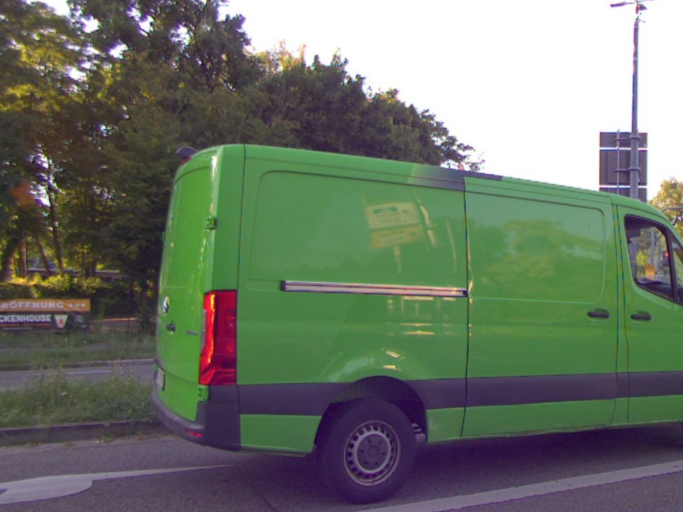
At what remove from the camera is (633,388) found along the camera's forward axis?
5974mm

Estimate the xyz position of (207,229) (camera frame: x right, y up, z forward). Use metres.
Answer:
(-0.81, 0.16, 4.63)

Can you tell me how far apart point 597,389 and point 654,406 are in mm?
746

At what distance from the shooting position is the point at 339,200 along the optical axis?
493cm

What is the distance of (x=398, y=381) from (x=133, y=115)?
25.3 m

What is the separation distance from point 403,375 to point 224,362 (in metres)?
1.28

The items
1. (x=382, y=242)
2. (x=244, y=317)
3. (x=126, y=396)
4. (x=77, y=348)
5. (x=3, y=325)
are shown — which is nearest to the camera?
(x=244, y=317)

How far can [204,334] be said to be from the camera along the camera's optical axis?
181 inches

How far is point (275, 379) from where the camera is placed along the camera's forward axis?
4715 mm

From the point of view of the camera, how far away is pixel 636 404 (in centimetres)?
593

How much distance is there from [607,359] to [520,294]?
102 cm

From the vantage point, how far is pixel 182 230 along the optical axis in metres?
5.01

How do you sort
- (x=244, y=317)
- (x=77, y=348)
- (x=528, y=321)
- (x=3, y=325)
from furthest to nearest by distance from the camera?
(x=3, y=325), (x=77, y=348), (x=528, y=321), (x=244, y=317)

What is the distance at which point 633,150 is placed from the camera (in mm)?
30904

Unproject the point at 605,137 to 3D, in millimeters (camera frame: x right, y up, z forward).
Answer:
(12001, 5249, 31537)

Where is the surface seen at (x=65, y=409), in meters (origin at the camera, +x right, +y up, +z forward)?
(-2.65, -1.44, 7.38)

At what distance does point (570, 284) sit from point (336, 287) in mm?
2060

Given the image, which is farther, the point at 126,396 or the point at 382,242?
the point at 126,396

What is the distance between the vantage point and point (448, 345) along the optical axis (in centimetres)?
515

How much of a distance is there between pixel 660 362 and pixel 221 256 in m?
3.91

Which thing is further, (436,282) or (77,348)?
(77,348)

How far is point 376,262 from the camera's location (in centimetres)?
498

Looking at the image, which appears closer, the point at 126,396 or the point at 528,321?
the point at 528,321
